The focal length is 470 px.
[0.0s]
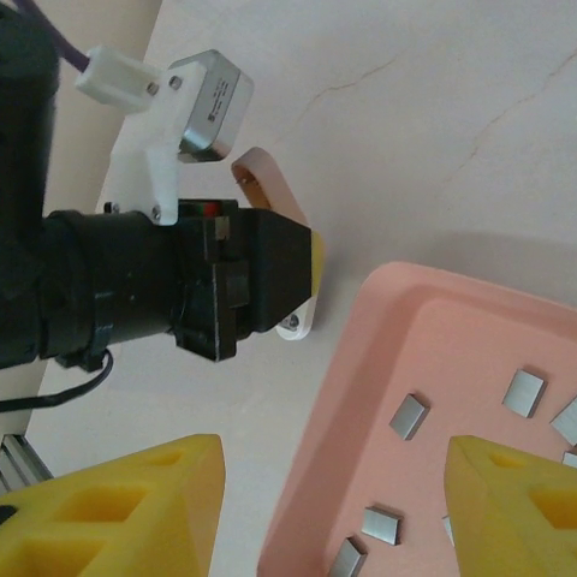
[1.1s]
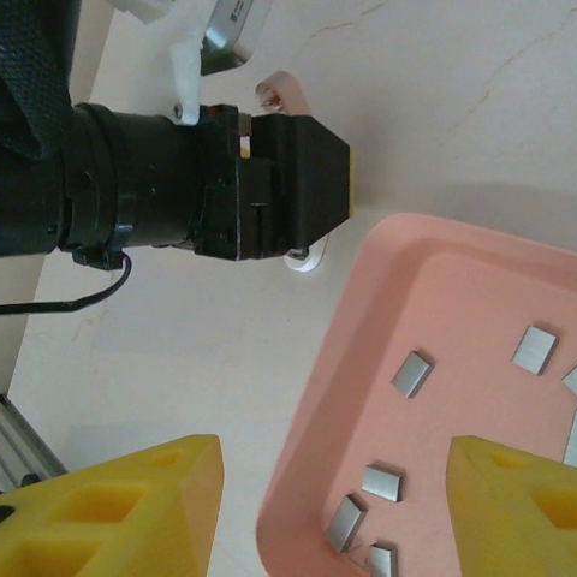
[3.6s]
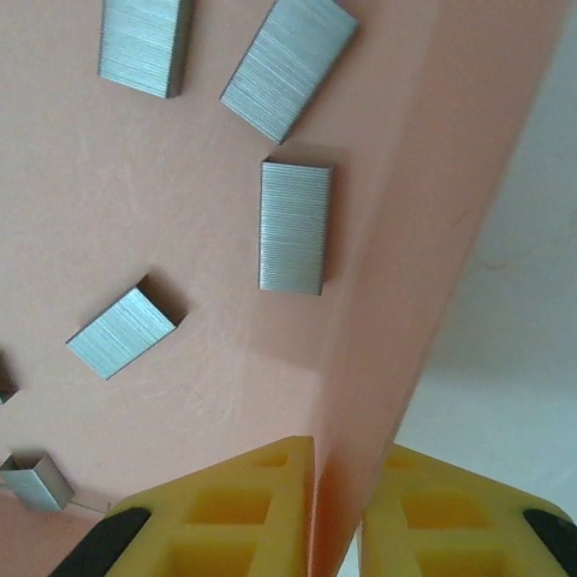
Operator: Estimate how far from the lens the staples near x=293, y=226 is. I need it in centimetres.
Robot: Roughly 8.7 cm
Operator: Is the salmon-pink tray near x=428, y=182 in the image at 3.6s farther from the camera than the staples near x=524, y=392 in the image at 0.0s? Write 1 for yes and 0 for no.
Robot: 0
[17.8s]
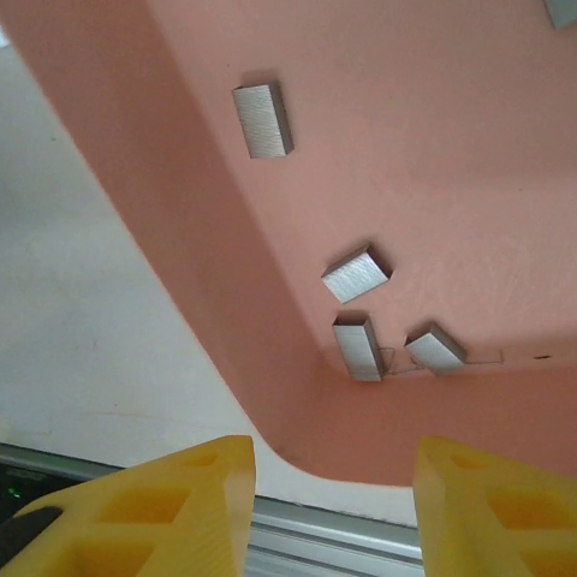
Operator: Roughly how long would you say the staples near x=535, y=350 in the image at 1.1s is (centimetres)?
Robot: Roughly 1.8 cm
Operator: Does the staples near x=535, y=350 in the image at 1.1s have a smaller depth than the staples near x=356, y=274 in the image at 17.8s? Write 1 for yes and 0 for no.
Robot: 0
